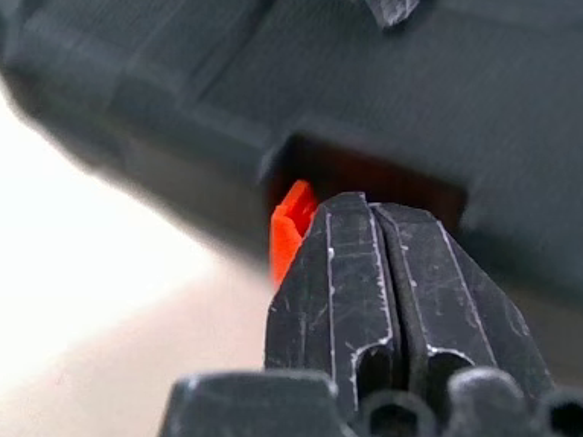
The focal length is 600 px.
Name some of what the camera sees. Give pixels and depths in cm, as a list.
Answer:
- small orange latch (288,227): 11.3 cm

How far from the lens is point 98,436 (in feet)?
0.498

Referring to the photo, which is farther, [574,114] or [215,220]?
[215,220]

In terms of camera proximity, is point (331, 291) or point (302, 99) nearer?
point (331, 291)

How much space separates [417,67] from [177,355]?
93 mm

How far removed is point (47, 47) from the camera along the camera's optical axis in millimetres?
134

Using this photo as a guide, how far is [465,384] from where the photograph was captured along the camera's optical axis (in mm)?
53

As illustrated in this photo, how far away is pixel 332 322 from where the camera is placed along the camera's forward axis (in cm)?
6.5

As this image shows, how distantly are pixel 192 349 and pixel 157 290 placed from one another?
2.0cm

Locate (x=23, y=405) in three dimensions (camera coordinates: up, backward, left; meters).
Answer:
(-0.047, -0.158, 0.068)

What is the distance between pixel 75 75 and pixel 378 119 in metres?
0.067

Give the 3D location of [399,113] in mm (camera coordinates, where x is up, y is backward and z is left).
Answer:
(20, -112, -20)

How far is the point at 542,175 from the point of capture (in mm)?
101

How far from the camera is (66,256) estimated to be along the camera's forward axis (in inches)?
6.90

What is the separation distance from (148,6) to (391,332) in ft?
0.331

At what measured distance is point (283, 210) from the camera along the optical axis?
0.377ft

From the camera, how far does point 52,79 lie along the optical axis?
13.4 centimetres

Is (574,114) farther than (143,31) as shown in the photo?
No
